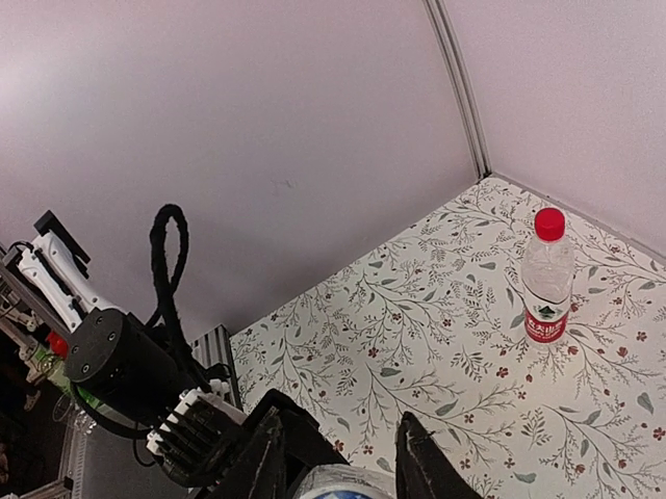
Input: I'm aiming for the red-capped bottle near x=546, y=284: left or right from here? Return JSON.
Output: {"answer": "right"}
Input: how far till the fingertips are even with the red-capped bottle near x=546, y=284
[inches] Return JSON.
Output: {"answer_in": 8.8}
